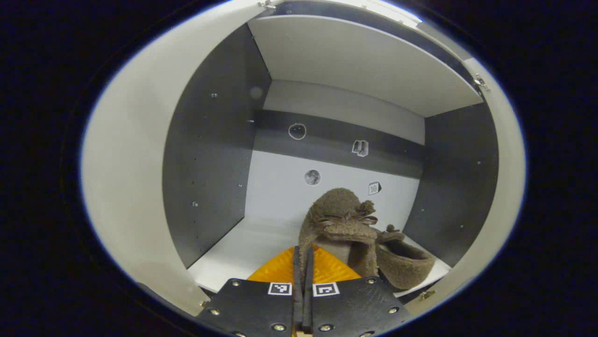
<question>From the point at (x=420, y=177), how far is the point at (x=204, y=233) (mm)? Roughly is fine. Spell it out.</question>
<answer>six hundred one millimetres</answer>
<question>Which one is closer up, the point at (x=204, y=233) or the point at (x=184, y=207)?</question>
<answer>the point at (x=184, y=207)</answer>
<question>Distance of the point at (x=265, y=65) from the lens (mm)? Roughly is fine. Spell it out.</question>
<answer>two hundred sixty-one millimetres</answer>
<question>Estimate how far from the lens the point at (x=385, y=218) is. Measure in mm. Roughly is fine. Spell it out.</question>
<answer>three hundred ninety-seven millimetres</answer>
